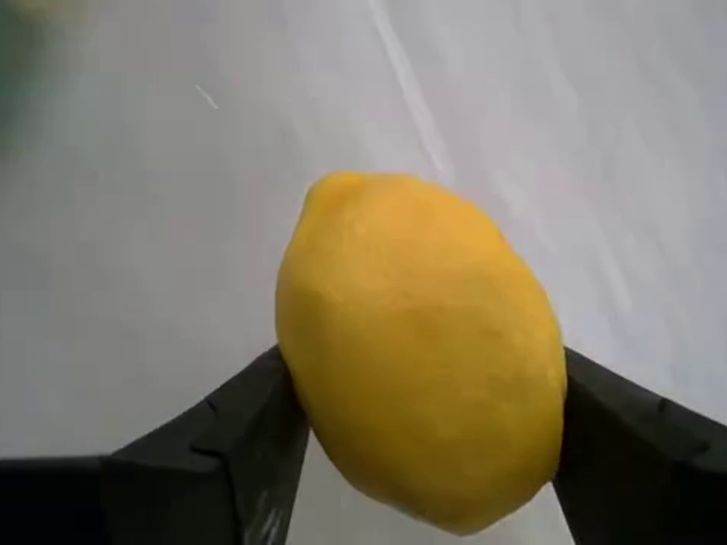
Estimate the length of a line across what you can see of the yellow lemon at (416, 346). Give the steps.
True span ≈ 4.6 cm
Edge pixels: (300, 399), (543, 290)
Span in pixels = √((543 - 300)² + (399 - 290)²) = 266 px
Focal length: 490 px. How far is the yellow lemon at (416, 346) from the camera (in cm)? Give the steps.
Distance = focal length · true span / span in pixels = 490 · 4.6 / 266 = 8.5 cm
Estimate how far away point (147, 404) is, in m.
0.20
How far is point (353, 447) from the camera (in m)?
0.08
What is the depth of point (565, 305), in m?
0.20
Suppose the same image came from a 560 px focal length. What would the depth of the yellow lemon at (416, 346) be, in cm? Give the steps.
Distance = focal length · true span / span in pixels = 560 · 4.6 / 266 = 9.7 cm
